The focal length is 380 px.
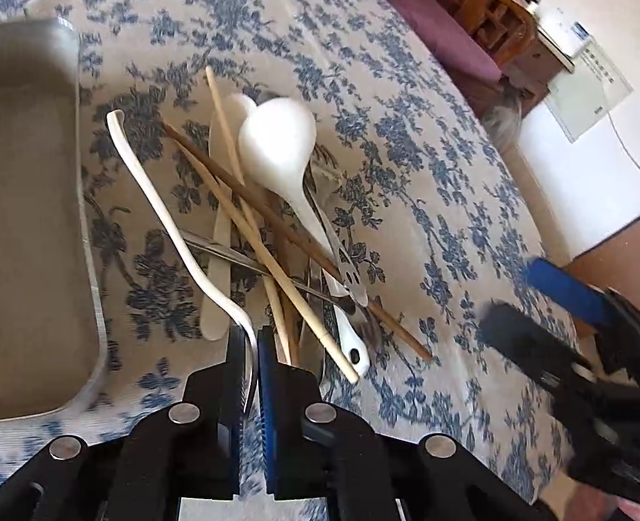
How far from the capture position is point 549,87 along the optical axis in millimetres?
1430

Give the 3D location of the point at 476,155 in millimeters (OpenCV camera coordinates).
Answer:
(188, -119, 416)

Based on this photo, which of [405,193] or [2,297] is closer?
[2,297]

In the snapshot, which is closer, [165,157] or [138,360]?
[138,360]

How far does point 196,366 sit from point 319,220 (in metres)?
0.105

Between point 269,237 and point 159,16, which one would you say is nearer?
point 269,237

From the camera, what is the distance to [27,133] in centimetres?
16.7

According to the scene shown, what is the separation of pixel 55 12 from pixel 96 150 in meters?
0.170

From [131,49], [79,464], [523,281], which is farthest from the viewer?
[523,281]

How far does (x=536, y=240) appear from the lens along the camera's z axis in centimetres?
40.9

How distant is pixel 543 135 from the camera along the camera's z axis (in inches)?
60.24

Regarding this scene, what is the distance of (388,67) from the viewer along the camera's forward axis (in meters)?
0.407

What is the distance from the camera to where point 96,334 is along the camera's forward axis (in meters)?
0.153

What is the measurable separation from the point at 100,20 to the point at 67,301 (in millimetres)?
242

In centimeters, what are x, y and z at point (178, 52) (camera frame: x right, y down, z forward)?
(-10.6, -16.5, 25.5)

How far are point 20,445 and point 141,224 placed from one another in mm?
129

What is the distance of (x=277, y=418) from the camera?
8.5cm

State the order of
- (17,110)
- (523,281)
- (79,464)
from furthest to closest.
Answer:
(523,281), (17,110), (79,464)

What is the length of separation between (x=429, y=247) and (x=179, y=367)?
8.10 inches

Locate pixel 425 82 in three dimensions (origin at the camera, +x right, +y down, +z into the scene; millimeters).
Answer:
(142, -222, 441)

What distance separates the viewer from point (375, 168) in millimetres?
301

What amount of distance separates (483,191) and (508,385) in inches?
7.97

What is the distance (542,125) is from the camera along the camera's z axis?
1.526 meters
